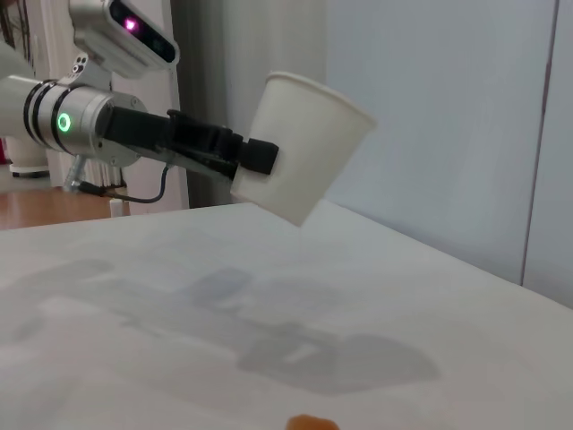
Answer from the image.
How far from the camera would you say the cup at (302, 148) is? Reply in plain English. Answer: Depth: 14.7 inches.
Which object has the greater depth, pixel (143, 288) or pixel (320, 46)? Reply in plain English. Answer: Pixel (320, 46), it's more distant.
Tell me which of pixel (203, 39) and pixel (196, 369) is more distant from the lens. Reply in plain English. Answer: Pixel (203, 39) sits farther back.
